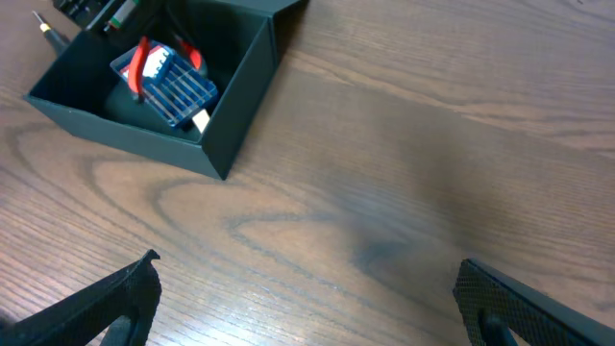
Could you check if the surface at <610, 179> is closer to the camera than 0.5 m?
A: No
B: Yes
B
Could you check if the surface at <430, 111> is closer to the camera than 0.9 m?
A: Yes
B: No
A
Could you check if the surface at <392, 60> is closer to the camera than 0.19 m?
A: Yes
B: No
B
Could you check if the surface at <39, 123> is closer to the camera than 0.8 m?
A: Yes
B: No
A
